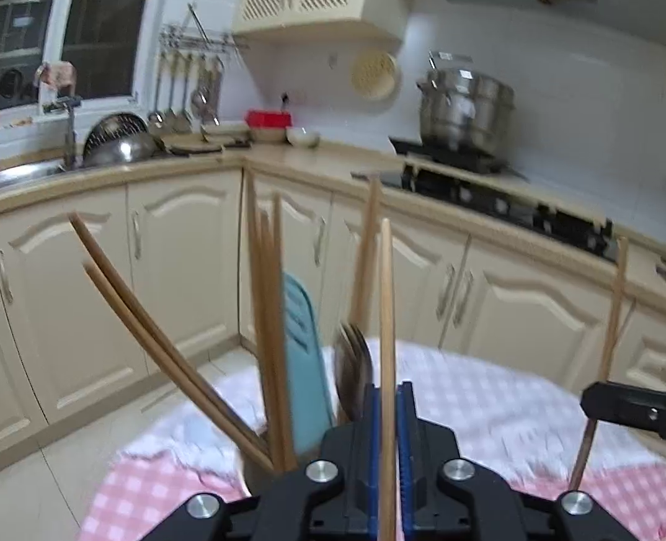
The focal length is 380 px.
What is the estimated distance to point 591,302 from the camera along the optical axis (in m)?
0.68

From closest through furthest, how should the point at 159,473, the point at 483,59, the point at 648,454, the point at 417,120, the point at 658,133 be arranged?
1. the point at 159,473
2. the point at 648,454
3. the point at 658,133
4. the point at 483,59
5. the point at 417,120

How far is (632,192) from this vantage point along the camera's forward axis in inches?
38.74

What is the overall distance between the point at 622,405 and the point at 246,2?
1.97 m

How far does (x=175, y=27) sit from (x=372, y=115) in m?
1.00

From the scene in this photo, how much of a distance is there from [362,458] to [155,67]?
1.77 meters

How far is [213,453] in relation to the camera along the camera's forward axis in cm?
28.4

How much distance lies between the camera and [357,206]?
1021 mm

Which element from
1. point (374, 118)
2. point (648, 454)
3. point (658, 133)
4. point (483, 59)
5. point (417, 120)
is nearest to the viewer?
point (648, 454)

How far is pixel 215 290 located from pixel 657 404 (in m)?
1.39

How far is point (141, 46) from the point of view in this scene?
1.32 m

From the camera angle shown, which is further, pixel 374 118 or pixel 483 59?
pixel 374 118

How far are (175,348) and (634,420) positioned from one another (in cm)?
20.5

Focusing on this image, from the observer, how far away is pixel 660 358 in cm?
58.8

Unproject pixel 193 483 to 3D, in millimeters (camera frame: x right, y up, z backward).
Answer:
(-116, -164, -255)

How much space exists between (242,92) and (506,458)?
193.0cm

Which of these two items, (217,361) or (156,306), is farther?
(217,361)

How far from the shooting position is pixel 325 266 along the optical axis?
114.3 centimetres

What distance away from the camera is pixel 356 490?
0.07 m

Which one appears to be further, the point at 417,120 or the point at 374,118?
the point at 374,118

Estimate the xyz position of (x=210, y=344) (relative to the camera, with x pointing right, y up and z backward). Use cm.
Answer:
(-48.6, -27.8, -142.8)

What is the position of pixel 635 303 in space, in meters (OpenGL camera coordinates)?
(0.629, -0.058, -0.613)

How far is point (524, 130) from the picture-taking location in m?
1.19
